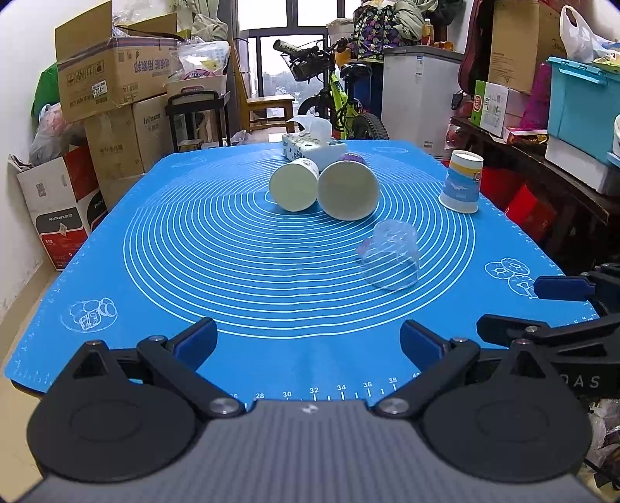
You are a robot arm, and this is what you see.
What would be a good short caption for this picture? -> Robot gripper facing a blue table in a cluttered room
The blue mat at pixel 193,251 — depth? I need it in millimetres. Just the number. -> 338
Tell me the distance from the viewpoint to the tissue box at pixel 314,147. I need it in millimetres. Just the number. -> 509
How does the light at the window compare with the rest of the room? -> It is much brighter, looking almost white
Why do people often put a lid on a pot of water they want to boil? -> To trap heat so it boils faster
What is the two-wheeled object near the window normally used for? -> It is normally ridden to get around or for exercise.
